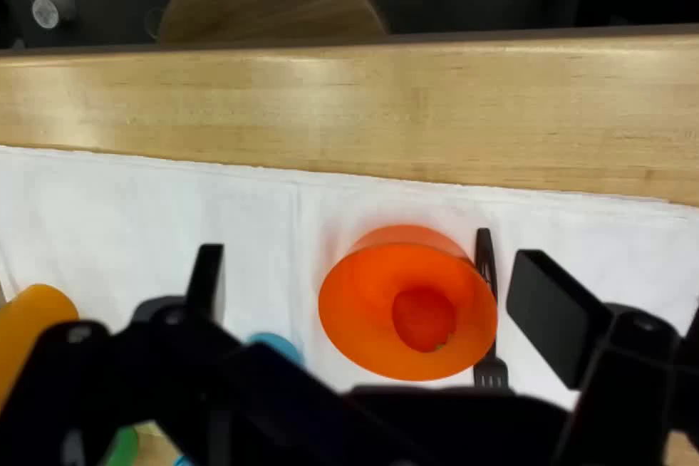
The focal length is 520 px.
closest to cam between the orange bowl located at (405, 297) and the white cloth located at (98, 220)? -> the orange bowl
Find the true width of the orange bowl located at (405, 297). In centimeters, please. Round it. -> 12 cm
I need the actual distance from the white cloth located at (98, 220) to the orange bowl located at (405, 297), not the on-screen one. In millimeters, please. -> 268 mm
